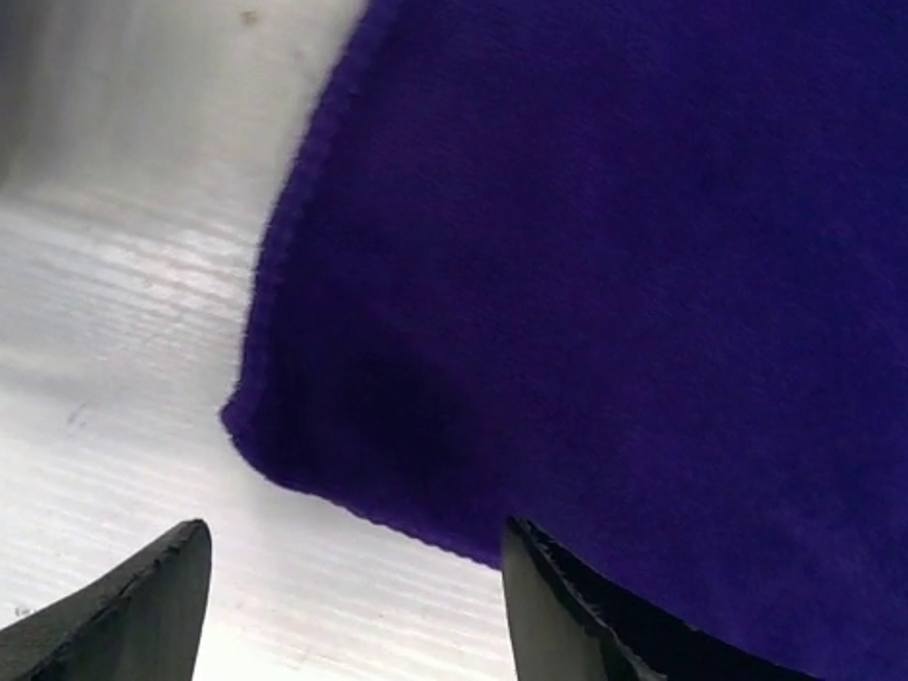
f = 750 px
Distance from the claw tips to the purple towel near [631, 268] is estimated at 77 millimeters.
